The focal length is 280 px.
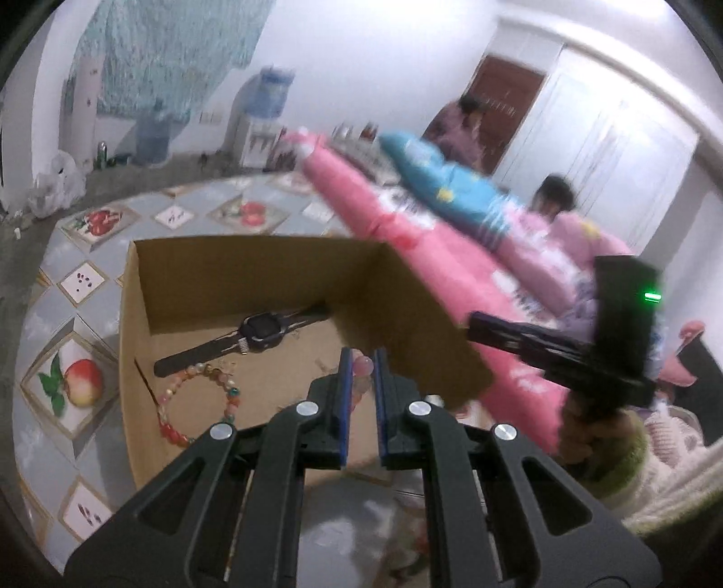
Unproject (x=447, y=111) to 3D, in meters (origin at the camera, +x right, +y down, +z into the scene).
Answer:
(0.625, -1.312, 1.694)

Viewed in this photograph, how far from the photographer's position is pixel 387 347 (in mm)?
353

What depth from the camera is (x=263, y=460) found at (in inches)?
2.20

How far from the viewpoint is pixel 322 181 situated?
70.0 cm

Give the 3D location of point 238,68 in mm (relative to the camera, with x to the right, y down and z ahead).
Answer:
(-864, -1524, 1335)

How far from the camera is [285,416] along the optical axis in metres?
0.074

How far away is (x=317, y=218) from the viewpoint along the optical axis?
553 mm

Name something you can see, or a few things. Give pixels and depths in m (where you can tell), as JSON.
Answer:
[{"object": "smooth strap", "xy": [256, 333], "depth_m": 0.292}, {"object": "glossy fruit-patterned sheet", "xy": [81, 384]}]

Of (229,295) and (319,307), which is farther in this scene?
(319,307)

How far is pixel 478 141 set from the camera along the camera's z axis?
6.084 feet

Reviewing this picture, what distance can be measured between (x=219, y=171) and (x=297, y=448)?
6.536 ft

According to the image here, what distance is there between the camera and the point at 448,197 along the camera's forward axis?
0.760 metres

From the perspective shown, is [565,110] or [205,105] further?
[565,110]

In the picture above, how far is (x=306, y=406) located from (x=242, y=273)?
0.764 ft

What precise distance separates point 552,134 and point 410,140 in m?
2.389

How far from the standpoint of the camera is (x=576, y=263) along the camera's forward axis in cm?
80.6

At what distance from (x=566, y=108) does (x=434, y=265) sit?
2.961 metres

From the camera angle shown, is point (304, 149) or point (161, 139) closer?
point (304, 149)
